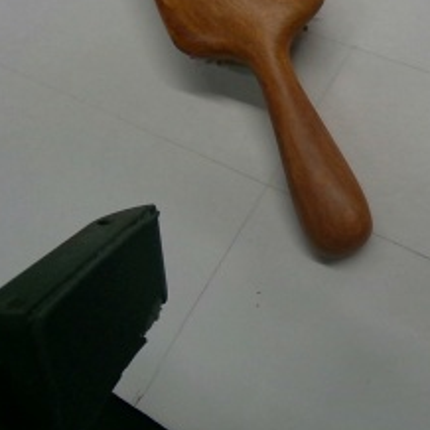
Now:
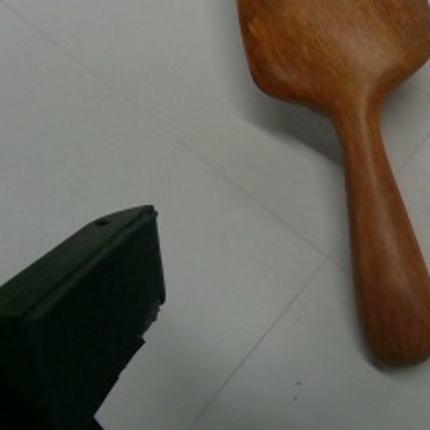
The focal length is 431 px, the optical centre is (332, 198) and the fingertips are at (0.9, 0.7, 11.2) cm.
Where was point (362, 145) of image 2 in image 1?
[277, 78]
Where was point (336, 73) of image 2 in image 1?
[244, 23]
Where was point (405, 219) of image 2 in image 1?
[324, 131]
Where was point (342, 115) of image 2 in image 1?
[255, 57]
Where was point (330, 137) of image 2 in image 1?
[253, 87]
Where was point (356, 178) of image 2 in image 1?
[275, 106]
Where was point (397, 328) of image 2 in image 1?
[332, 217]
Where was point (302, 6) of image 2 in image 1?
out of view
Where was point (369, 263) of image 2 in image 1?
[299, 170]
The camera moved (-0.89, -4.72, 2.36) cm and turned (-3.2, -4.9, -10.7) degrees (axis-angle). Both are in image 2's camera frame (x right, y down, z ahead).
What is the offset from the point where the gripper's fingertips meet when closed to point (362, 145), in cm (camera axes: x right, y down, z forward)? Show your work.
Same point in image 1: (277, 78)
Lens distortion: small
Corrected for the turn = (277, 78) rotated by (3.2, 4.9, 10.7) degrees = (339, 48)
Parallax in y = 48 - 145 = -97 px
Pixels from centre = 48 - 198 = -150 px
Depth = (focal length * move down - pixels from centre * move ahead) / parallax = (431 * (-4.72) - (-150) * 2.36) / (-97) = (-2034.32 - (-354)) / (-97) = -1680.32 / (-97) = 17.3 cm
Right of the camera = (x - centre x) * depth / focal length = (362 - 332) * 17.3 / 431 = 1.2 cm
Down from the camera = (y - centre y) * depth / focal length = (145 - 198) * 17.3 / 431 = -2.1 cm
Offset = (right, down, depth) - fingertips = (1.2, -2.1, 17.3) - (0.9, 0.7, 11.2) = (0.3, -2.8, 6.1) cm
Would the fingertips close on that exact spot? no
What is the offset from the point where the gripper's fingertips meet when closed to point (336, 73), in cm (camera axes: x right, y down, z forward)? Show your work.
Same point in image 1: (244, 23)
Lens distortion: small
Corrected for the turn = (244, 23) rotated by (3.2, 4.9, 10.7) degrees = (316, -14)
Parallax in y = -14 - 73 = -87 px
Pixels from centre = -14 - 198 = -212 px
Depth = (focal length * move down - pixels from centre * move ahead) / parallax = (431 * (-4.72) - (-212) * 2.36) / (-87) = (-2034.32 - (-500.32)) / (-87) = -1534 / (-87) = 17.6 cm
Right of the camera = (x - centre x) * depth / focal length = (336 - 332) * 17.6 / 431 = 0.2 cm
Down from the camera = (y - centre y) * depth / focal length = (73 - 198) * 17.6 / 431 = -5.1 cm
Offset = (right, down, depth) - fingertips = (0.2, -5.1, 17.6) - (0.9, 0.7, 11.2) = (-0.7, -5.8, 6.4) cm
Would the fingertips close on that exact spot? no
